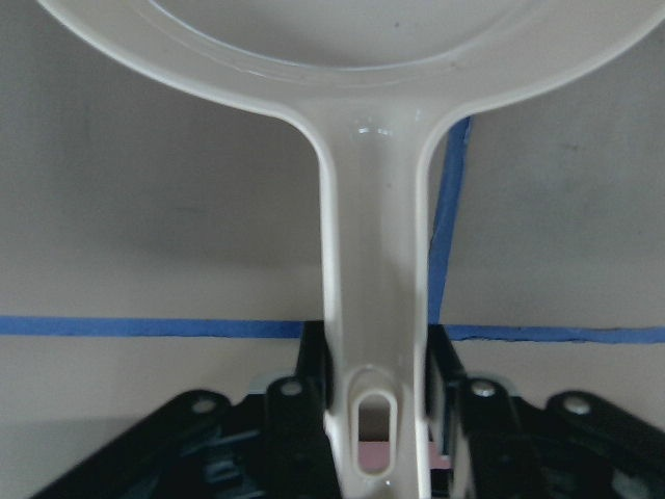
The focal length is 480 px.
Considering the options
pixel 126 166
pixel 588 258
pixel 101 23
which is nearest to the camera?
pixel 101 23

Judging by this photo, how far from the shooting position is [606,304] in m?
0.239

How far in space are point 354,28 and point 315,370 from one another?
0.114m

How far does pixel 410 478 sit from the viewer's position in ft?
0.484

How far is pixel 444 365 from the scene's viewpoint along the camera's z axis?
0.128m

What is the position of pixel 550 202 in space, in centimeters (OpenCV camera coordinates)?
(9.8, -2.1, 22.2)

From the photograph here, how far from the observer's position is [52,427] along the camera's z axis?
0.235m

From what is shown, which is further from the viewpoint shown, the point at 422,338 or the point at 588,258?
the point at 588,258

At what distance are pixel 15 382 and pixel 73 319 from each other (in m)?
0.045

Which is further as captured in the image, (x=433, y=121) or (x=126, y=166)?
(x=126, y=166)

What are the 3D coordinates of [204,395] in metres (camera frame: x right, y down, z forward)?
(-0.029, 0.032, 0.105)

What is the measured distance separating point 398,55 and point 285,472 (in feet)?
0.446

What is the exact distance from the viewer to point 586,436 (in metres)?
0.097

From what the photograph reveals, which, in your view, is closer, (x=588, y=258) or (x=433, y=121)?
(x=433, y=121)

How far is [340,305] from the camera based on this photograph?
142 millimetres

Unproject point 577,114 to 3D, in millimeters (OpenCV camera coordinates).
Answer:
(106, -59, 212)

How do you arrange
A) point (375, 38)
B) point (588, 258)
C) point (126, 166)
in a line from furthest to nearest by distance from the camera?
point (588, 258) > point (126, 166) > point (375, 38)

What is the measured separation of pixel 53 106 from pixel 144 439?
6.25 inches

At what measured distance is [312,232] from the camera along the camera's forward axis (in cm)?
21.8

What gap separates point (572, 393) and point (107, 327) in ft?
0.647

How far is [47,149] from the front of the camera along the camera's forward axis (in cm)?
19.8

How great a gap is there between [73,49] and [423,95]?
14.1 cm

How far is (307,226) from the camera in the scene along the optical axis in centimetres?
21.7
